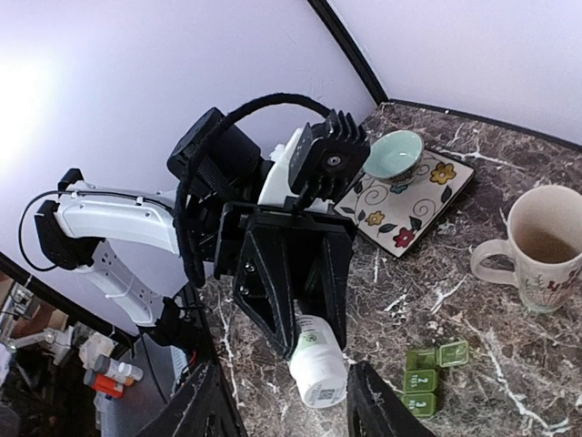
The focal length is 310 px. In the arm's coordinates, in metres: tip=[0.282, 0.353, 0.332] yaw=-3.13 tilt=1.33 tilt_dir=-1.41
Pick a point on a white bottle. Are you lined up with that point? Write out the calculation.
White bottle: at (318, 370)
Where the gripper would land if it went straight down: (431, 436)
Offset right in the picture ≈ -0.009 m
Offset up in the picture ≈ 0.018 m
Picture right, in the arm's axes = (cos(yaw), sin(yaw)) = (cos(-3.13), sin(-3.13)) = (-1.000, -0.012)
Picture up, in the arm's axes = (-sin(yaw), cos(yaw)) = (0.012, -1.000)
Move = offset right × picture right + offset up × picture up = -0.009 × (-1.000, -0.012) + 0.018 × (0.012, -1.000) = (0.009, -0.018) m
New position = tip + move = (0.282, 0.353) + (0.009, -0.018) = (0.291, 0.335) m
Distance to move = √(0.009² + (-0.018)²) = 0.02012 m
Lined up (within 0.02 m)? 0.02012 ≥ 0.02, so no
